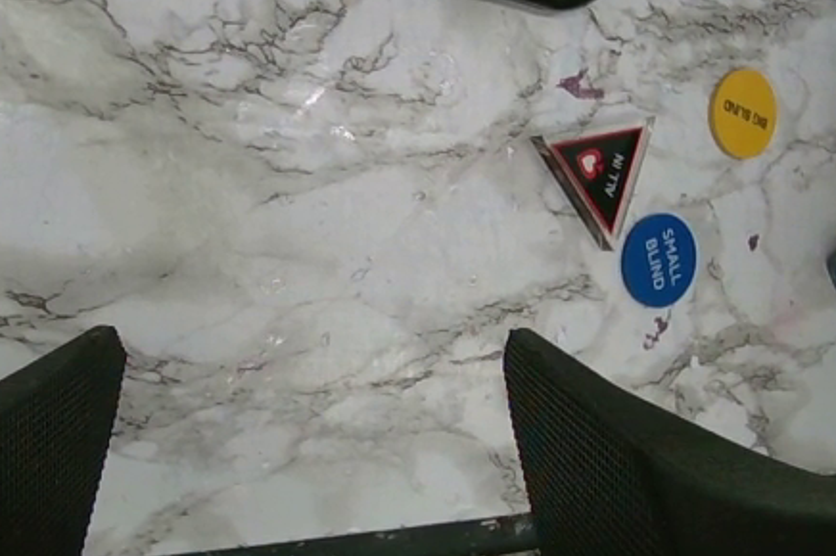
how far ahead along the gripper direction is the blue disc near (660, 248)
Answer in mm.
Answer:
around 168 millimeters
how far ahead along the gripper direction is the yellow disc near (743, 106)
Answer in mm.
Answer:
around 237 millimeters
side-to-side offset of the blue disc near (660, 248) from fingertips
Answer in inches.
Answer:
right by 6.7 inches
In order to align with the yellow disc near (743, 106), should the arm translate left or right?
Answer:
right
